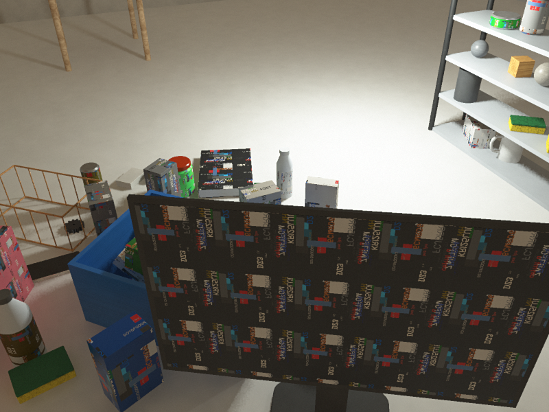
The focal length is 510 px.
What's the z-distance of the box at pixel (162, 177) from the camera?
1.41 m or so.
From this vantage point, how far off is the sponge at pixel (41, 374)?
Roughly 1.00 m.
Compare the spot at pixel (107, 224) with the book at pixel (224, 172): which one is closer to the camera?
The spot at pixel (107, 224) is nearer.
From the camera, how far is the spot at pixel (88, 144)?
It's roughly 1.83 m from the lens.
Give the depth of the spot at pixel (237, 137) relative to the camera.
Roughly 1.86 m.
Relative to the camera, is the spot at pixel (349, 404) nearer than the spot at pixel (171, 172)? Reply YES or NO.
YES
